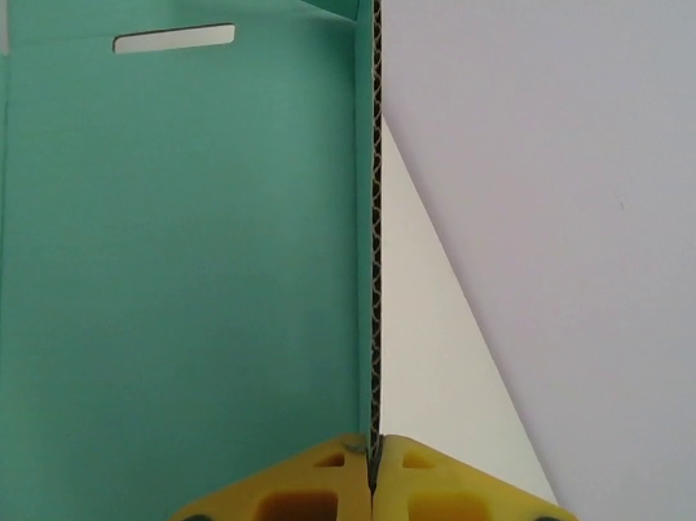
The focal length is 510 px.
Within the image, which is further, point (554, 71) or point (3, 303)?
point (554, 71)

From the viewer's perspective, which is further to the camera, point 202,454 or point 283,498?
point 202,454

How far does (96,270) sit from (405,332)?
0.319 meters

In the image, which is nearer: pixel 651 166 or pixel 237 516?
pixel 237 516

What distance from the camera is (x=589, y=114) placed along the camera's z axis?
42.6 cm

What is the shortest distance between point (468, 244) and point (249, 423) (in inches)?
17.06

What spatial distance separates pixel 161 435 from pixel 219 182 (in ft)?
0.207

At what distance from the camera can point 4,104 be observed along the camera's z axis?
0.432 feet

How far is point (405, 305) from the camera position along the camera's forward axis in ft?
1.428

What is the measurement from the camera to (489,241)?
510 mm

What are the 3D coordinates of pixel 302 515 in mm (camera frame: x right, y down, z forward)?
(-7, 37, 73)

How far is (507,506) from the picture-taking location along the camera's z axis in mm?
65

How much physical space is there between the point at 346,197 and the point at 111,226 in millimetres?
59

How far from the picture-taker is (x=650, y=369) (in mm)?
456

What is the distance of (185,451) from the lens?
121mm

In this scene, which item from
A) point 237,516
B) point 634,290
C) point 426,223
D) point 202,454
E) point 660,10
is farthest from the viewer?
point 426,223

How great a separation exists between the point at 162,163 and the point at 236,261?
1.22 inches

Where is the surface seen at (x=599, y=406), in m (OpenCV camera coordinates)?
(0.255, 0.148, 0.493)

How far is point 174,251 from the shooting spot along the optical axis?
128 millimetres

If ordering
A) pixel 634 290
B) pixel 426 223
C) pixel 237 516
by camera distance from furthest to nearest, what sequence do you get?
pixel 426 223 → pixel 634 290 → pixel 237 516

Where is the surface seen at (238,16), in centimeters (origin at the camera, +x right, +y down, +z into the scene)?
(-2.8, -6.2, 13.2)

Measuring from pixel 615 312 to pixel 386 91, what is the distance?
1.033 feet

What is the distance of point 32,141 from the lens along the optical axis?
13.1 cm
